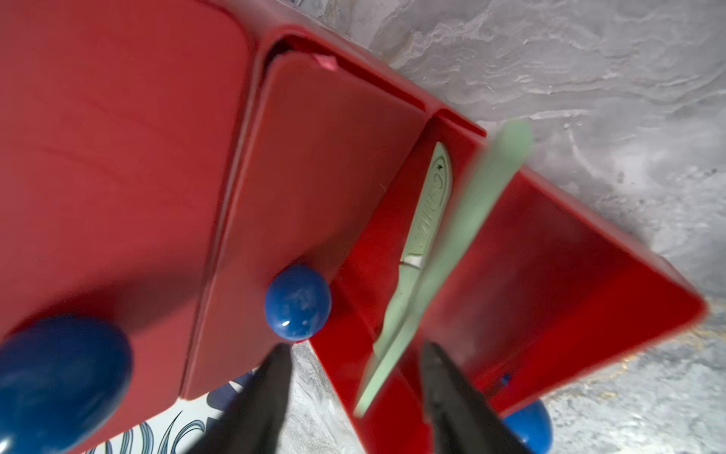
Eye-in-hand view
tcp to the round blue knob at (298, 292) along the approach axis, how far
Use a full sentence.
Depth-wise, along the approach, the round blue knob at (298, 292) lies in front of the fingers by 1.9 cm.
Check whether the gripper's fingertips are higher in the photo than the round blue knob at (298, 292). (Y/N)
N.
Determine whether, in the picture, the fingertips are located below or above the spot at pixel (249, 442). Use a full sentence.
In the picture, the fingertips are above the spot at pixel (249, 442).
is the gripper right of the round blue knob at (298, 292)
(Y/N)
Y
